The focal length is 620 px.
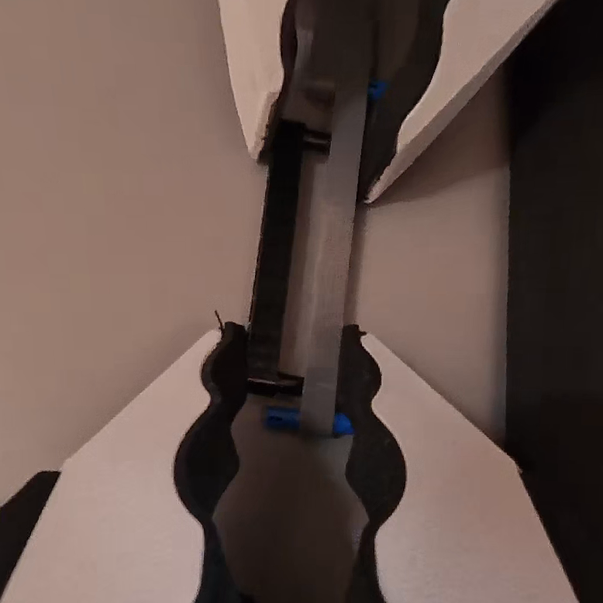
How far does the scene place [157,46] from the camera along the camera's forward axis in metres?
0.177

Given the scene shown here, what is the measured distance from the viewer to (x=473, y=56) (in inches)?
5.45

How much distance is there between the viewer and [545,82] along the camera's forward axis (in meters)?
0.175

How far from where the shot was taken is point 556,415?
0.468 feet

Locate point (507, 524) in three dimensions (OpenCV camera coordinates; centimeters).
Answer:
(2.8, 3.2, 8.2)

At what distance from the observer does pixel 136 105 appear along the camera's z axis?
0.171 metres

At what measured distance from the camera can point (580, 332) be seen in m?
0.148

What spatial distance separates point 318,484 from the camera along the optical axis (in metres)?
0.144

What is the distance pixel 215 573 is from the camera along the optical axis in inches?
2.89

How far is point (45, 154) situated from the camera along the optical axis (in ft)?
0.533
